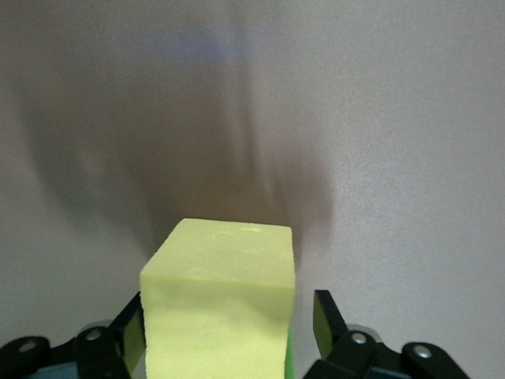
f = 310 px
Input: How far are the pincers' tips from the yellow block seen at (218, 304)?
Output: approx. 4.7cm
